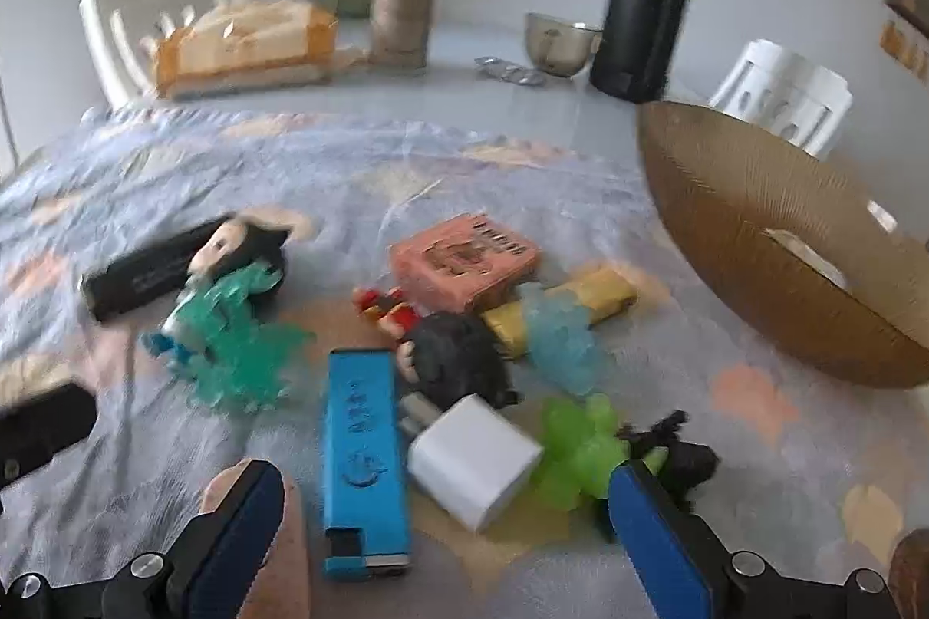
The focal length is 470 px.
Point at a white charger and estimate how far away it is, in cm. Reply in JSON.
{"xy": [473, 461], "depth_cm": 12.5}
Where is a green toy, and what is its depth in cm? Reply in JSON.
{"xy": [213, 344], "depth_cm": 14.7}
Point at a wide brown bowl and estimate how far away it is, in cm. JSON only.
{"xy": [729, 184], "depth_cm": 30.3}
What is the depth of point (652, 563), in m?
0.082
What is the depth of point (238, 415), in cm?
15.4
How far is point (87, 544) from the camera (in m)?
0.109
